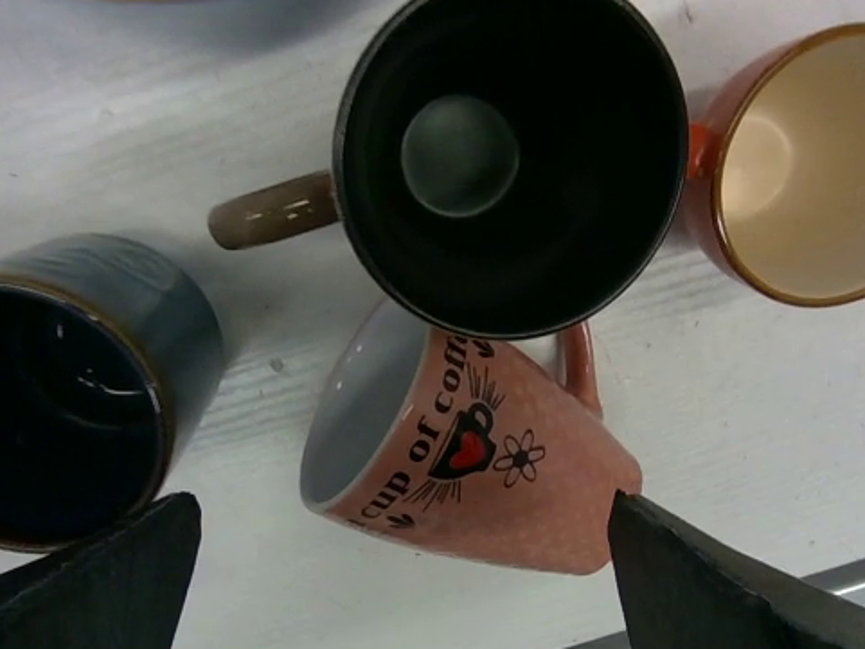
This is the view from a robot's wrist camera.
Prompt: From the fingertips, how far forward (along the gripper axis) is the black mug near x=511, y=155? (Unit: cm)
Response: About 11.6 cm

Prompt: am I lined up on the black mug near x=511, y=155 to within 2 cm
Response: No

